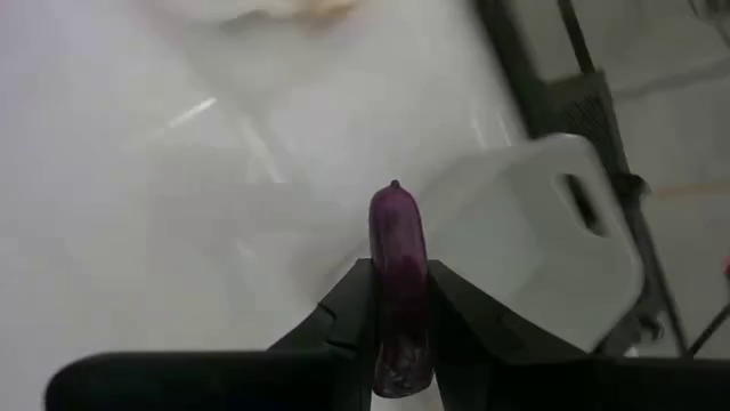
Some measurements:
Q: How far away from the viewer does the spot at [694, 315] sit?
A: 197.8 cm
Q: For the log: distance between the spot at [663, 148] and the spot at [122, 122]?
A: 218.6 cm
Q: Please identify which of the spot at [30, 96] and the spot at [696, 45] is nearest the camera.
A: The spot at [30, 96]
Q: How far do you reckon the spot at [30, 96] is from the spot at [47, 256]?
A: 8.3 cm
Q: The spot at [196, 71] nearer to the lens than the spot at [663, 148]? Yes or no?
A: Yes
Q: Give me the range from the camera to the spot at [122, 122].
A: 20.4 cm
